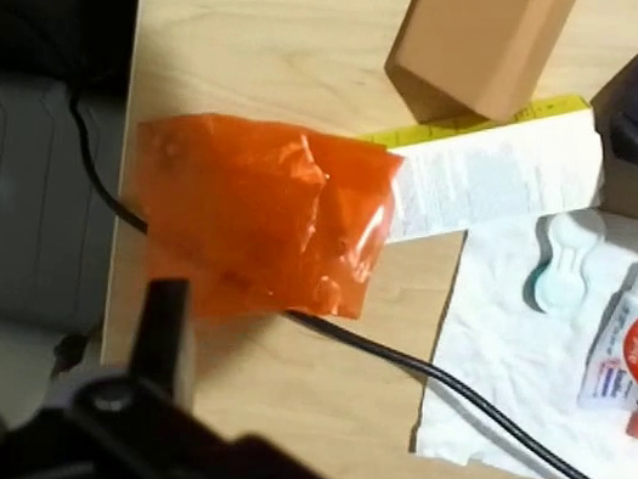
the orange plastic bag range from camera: 45cm.
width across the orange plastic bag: 10cm.
